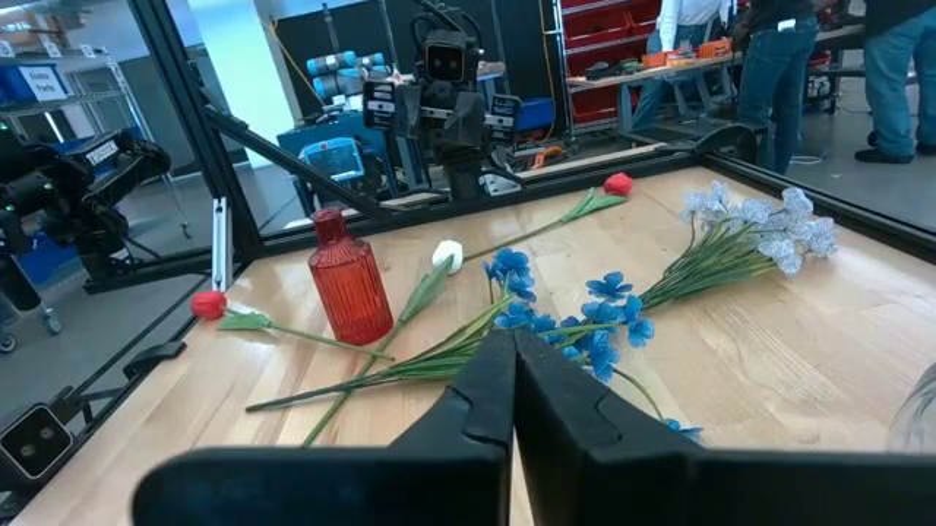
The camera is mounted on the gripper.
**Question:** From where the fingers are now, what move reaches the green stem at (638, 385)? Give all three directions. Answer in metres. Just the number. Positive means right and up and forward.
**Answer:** (0.108, -0.138, 0.183)

